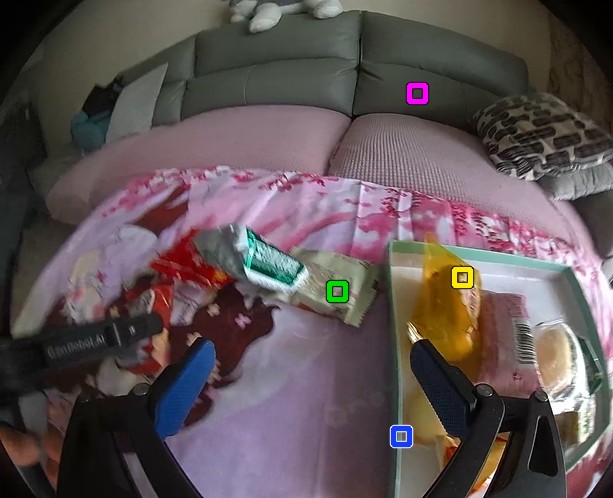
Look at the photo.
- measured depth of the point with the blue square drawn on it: 3.8 inches.
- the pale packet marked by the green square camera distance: 6.8 inches.
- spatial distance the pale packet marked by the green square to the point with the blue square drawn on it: 4.3 inches.
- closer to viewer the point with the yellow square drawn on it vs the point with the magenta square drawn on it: The point with the yellow square drawn on it.
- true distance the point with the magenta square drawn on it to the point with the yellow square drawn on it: 31.7 inches.
